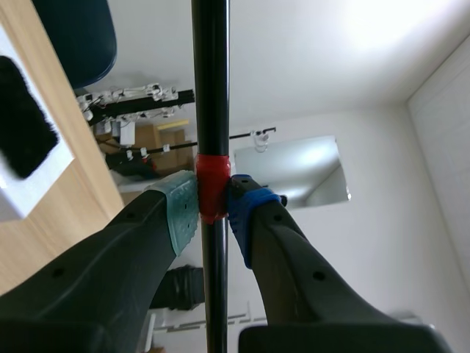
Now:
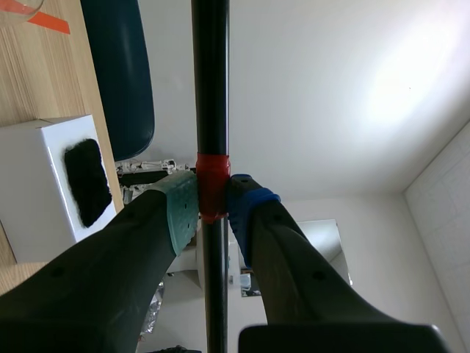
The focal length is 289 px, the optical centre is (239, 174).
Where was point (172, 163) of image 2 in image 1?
[158, 88]
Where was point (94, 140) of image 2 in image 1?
[8, 58]
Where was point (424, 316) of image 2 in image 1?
[417, 222]
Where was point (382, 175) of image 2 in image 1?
[385, 85]
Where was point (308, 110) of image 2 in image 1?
[304, 13]
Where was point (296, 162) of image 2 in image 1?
[292, 76]
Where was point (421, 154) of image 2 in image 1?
[430, 58]
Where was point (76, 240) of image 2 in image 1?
[8, 197]
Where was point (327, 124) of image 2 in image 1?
[326, 29]
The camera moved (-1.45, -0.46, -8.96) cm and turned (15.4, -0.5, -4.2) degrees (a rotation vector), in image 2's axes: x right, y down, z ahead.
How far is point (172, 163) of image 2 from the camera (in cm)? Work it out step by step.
In image 1: (158, 88)
Lens distortion: small
With the camera's turn undone = (158, 88) rotated by (-15.4, 0.5, 4.2) degrees = (168, 163)
Disparity in x = 168 − 172 = -4 px, too small to triangulate
Estimated depth ≈ 191.1 cm
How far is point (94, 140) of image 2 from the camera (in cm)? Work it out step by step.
In image 1: (8, 58)
Lens distortion: too large to triangulate
Estimated depth ≈ 37.7 cm
